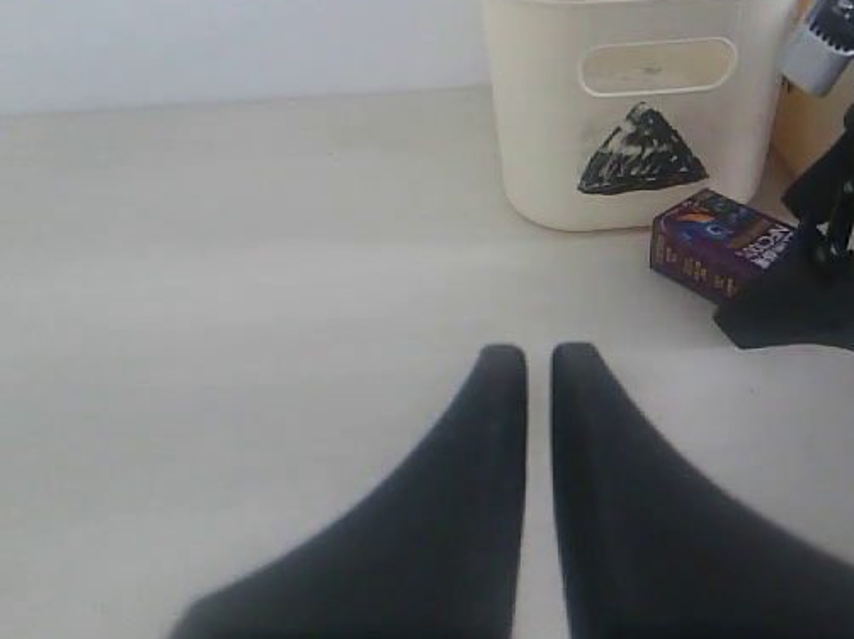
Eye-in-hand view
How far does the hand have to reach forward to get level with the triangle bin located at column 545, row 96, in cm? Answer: 32.3cm
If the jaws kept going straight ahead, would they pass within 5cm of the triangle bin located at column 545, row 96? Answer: Yes
